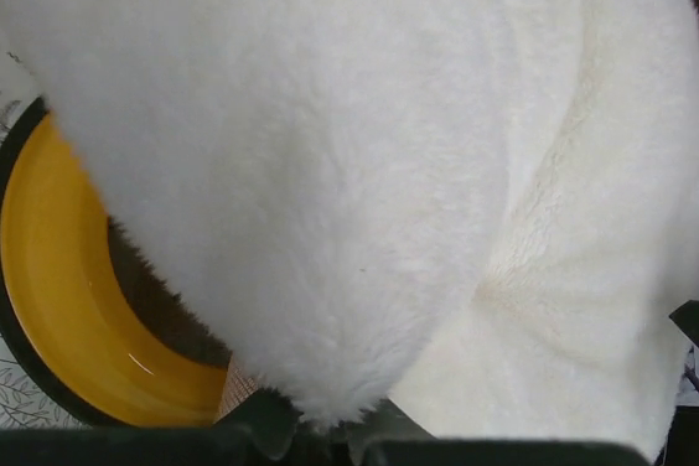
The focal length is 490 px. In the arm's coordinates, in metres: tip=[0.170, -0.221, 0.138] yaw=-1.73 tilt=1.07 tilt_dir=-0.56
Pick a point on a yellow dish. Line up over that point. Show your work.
Yellow dish: at (68, 322)
Going straight down, the gripper lands at: (189, 339)
Gap right in the picture ~ -0.056 m
Gap up in the picture ~ 0.008 m
Picture right, in the arm's axes = (cos(yaw), sin(yaw)) = (cos(-1.73), sin(-1.73)) = (-0.159, -0.987)
Picture up, in the arm's axes = (-sin(yaw), cos(yaw)) = (0.987, -0.159)
Move = gap right * picture right + gap up * picture up = -0.056 * (-0.159, -0.987) + 0.008 * (0.987, -0.159) = (0.017, 0.054) m
New position = tip + move = (0.170, -0.221) + (0.017, 0.054) = (0.187, -0.167) m
Length of the move = sqrt(0.017**2 + 0.054**2) = 0.057 m
Lined up before the move (within 0.02 m)? 0.057 >= 0.02, so no
